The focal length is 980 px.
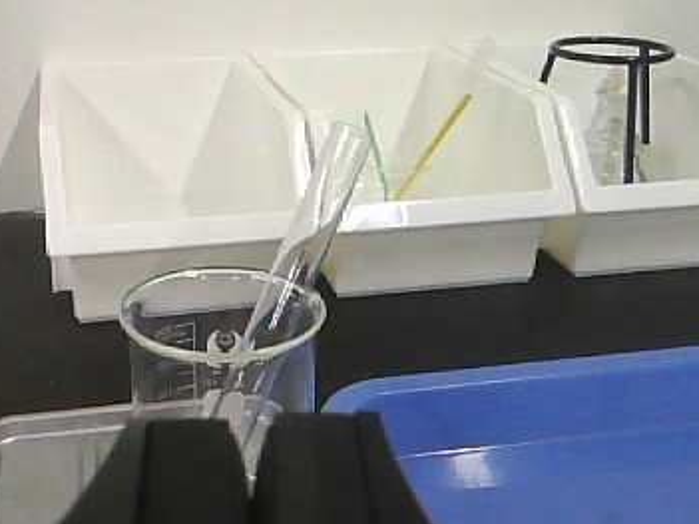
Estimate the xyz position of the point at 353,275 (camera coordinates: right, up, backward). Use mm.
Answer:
(2, -9, -600)

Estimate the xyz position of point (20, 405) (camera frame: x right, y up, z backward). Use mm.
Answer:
(-165, -73, -482)

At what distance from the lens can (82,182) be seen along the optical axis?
2.345 ft

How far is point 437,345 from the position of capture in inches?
21.85

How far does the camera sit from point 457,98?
71.6cm

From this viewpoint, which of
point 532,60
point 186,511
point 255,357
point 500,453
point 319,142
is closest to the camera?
point 186,511

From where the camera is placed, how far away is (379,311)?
1.945 feet

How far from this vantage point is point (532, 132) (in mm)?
620

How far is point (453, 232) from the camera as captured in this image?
602mm

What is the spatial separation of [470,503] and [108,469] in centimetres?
33.8

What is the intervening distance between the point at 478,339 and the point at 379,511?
469 millimetres

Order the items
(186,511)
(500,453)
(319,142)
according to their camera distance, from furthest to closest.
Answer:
(319,142), (500,453), (186,511)

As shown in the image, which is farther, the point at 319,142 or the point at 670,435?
the point at 319,142

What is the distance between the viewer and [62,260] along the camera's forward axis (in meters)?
0.57

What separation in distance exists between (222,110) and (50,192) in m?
0.22

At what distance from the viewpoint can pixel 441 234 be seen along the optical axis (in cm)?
60.1

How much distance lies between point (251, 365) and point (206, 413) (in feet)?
0.08

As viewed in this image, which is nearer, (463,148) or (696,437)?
(696,437)

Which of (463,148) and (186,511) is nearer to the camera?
(186,511)

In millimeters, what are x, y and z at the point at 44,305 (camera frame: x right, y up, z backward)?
(-185, -27, -583)

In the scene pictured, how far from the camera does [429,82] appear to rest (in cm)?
76.5

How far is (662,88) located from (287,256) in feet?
1.56

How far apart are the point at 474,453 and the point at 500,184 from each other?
0.808ft
